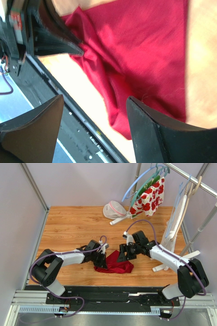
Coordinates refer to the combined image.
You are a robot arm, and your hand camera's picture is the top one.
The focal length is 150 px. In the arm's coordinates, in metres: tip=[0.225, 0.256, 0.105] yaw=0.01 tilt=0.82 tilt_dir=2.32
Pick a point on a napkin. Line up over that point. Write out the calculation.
Napkin: at (142, 51)
Going straight down, the gripper lands at: (131, 76)
Offset right in the picture ≈ 0.014 m
Offset up in the picture ≈ 0.039 m
Picture right, in the arm's axes = (cos(yaw), sin(yaw)) = (cos(0.01), sin(0.01)) = (1.000, 0.010)
Picture up, in the arm's axes = (-sin(yaw), cos(yaw)) = (-0.010, 1.000)
Move = offset right × picture right + offset up × picture up = 0.014 × (1.000, 0.010) + 0.039 × (-0.010, 1.000) = (0.014, 0.039) m
Goal = tip + move = (0.225, 0.256) + (0.014, 0.039) = (0.239, 0.295) m
Distance to move = √(0.014² + 0.039²) = 0.041 m
Lined up before the move (within 0.02 m)? 0.041 ≥ 0.02, so no
